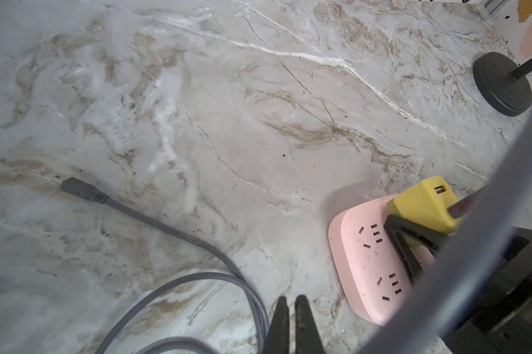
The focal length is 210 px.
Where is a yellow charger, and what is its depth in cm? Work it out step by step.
Location: (423, 203)
Endpoints: (419, 224), (437, 176)
Span in the image = √((437 − 419)² + (224 − 176)²) = 51 px
Real span ≈ 3.9 cm
Distance from the camera = focal length × real span ÷ span in the image = 210 × 3.9 ÷ 51 = 16.1 cm
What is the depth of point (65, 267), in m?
0.150
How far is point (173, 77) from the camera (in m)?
0.213
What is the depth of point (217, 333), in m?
0.164
